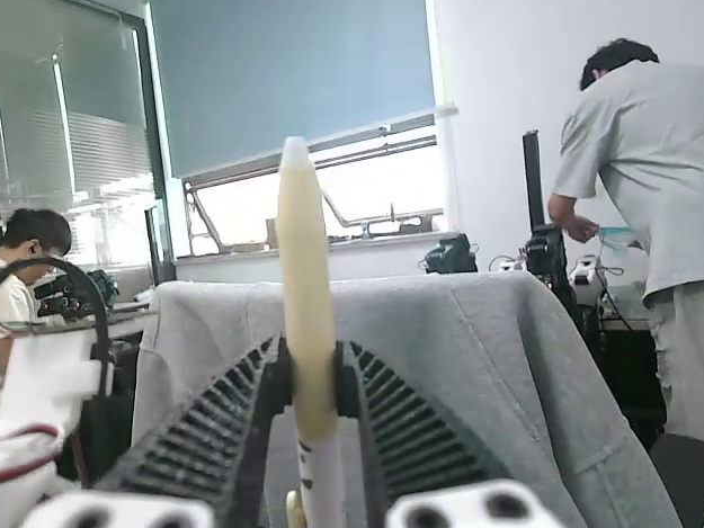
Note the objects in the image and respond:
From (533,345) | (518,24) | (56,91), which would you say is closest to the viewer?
(533,345)

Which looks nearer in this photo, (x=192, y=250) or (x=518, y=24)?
(x=518, y=24)

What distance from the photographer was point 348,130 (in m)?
2.294

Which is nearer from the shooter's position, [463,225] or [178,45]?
[463,225]

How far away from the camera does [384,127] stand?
7.254ft

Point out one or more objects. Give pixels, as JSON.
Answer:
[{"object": "pen", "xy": [305, 256]}]

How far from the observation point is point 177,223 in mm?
2924

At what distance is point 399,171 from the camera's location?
2212 millimetres

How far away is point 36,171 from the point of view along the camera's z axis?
2.558m

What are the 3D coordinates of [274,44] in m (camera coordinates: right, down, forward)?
(-0.377, -1.065, 2.474)

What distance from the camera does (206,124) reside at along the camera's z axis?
8.992ft

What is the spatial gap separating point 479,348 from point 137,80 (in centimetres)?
304.6

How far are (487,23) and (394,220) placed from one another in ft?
2.762

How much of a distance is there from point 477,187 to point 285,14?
1.280 meters

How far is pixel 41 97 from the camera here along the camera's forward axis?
258.2cm

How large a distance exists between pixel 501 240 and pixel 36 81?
2401 millimetres

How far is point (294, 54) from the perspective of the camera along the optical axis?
2.413m

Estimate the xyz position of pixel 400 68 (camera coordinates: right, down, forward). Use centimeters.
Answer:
(20.3, -82.1, 214.3)
